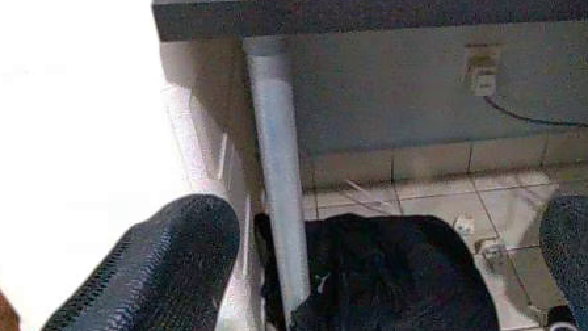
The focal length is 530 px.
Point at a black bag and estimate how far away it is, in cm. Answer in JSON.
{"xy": [386, 305], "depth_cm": 83.9}
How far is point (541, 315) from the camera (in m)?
0.967
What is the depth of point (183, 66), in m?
0.523
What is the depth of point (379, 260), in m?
0.896
